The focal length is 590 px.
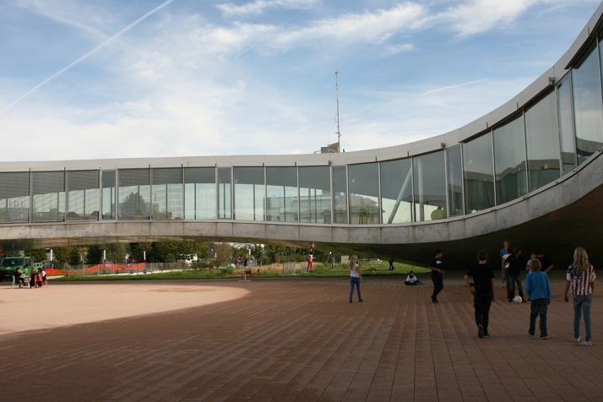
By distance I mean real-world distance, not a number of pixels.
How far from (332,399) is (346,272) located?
112ft

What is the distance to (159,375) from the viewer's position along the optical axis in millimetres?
7280

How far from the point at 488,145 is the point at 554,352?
14.9m

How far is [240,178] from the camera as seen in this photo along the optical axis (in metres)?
32.0

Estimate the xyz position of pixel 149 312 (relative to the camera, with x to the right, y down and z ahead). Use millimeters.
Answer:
(-3933, 2880, 15449)

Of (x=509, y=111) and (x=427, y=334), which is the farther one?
(x=509, y=111)

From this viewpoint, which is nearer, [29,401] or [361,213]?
[29,401]

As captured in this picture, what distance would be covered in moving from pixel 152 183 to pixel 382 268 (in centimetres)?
2759

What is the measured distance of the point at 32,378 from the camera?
7.19 metres

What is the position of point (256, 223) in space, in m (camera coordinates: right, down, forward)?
(-2.37, 1.19, 31.28)

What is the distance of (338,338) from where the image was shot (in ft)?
33.2

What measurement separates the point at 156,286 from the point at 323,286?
28.2ft

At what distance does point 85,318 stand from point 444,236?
49.1 feet

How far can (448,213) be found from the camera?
24234 millimetres

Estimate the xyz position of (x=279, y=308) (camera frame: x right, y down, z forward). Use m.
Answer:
(-0.56, 2.87, 15.69)

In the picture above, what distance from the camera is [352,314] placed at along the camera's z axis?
45.8 ft

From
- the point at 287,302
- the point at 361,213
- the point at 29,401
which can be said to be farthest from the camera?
the point at 361,213

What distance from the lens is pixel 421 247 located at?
26.6m

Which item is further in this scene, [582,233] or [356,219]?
[356,219]

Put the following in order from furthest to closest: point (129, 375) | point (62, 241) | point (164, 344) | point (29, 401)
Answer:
point (62, 241)
point (164, 344)
point (129, 375)
point (29, 401)

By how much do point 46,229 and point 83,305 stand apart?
17.3 meters

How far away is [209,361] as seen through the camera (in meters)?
8.12

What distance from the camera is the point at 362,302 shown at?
1714cm
